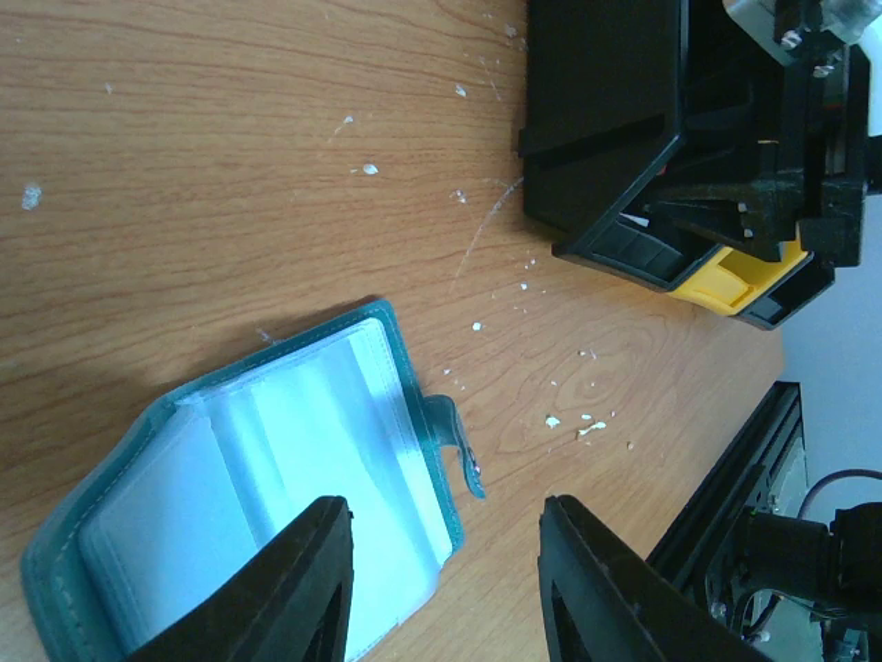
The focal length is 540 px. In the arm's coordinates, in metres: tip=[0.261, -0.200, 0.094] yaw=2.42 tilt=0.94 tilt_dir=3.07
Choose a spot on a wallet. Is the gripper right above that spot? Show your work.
Wallet: pixel (323, 414)
Where the gripper would land: (259, 481)
Offset right in the picture ~ 0.021 m
Offset up in the picture ~ 0.016 m
Picture right, in the arm's axes = (cos(yaw), sin(yaw)) = (cos(2.42), sin(2.42)) = (-0.751, 0.661)
Picture up, in the arm's axes = (-sin(yaw), cos(yaw)) = (-0.661, -0.751)
Move = offset right * picture right + offset up * picture up = 0.021 * (-0.751, 0.661) + 0.016 * (-0.661, -0.751) = (-0.026, 0.002) m
Goal = tip + move = (0.261, -0.200) + (-0.026, 0.002) = (0.235, -0.198) m
Length of the move = sqrt((-0.026)**2 + 0.002**2) = 0.026 m
Lined up (within 0.02 m)? 0.026 >= 0.02, so no
